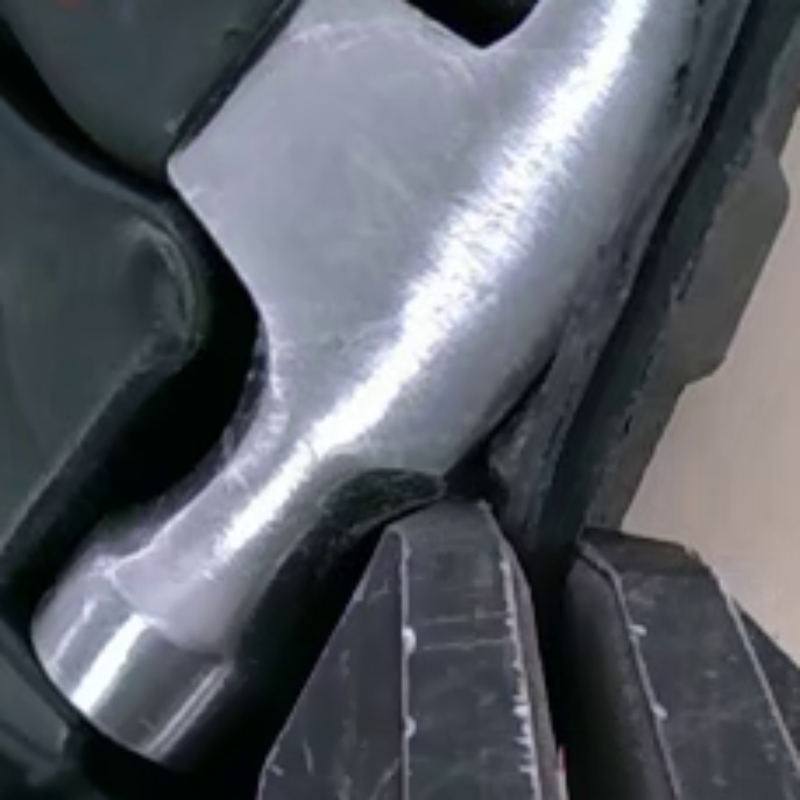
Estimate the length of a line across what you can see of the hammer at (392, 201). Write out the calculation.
Actual size ≈ 3.0 cm
Edge pixels: (239, 87), (564, 329)
Size in the image = √((564 − 239)² + (329 − 87)²) = 405 px
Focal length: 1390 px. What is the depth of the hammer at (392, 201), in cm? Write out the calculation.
Distance = focal length × actual size / size in the image = 1390 × 3.0 / 405 = 10.3 cm
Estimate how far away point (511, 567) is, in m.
0.090
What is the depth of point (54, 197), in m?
0.112
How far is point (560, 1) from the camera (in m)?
0.096
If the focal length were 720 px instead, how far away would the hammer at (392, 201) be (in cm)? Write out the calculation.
Distance = focal length × actual size / size in the image = 720 × 3.0 / 405 = 5.3 cm
